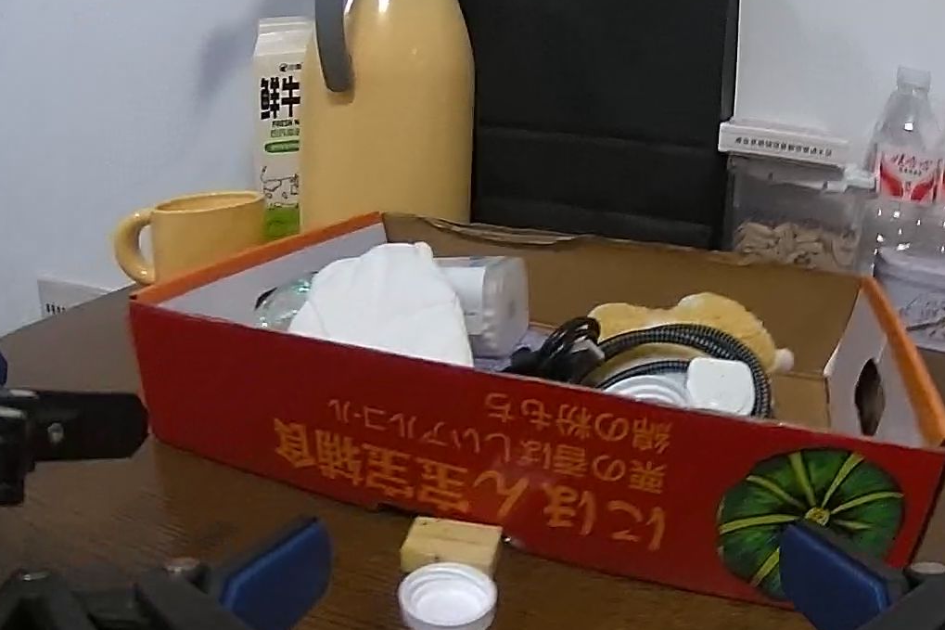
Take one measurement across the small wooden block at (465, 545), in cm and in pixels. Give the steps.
Physical span ≈ 3.4 cm
Endpoints: (403, 544), (501, 546)
Span in pixels = √((501 − 403)² + (546 − 544)²) = 98 px
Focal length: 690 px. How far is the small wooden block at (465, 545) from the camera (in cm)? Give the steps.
Distance from the camera = focal length × physical span / span in pixels = 690 × 3.4 / 98 = 23.9 cm
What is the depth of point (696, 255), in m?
0.408
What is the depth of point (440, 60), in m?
0.466
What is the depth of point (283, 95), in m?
0.569
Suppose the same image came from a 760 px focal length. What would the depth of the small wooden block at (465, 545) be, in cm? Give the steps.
Distance from the camera = focal length × physical span / span in pixels = 760 × 3.4 / 98 = 26.4 cm
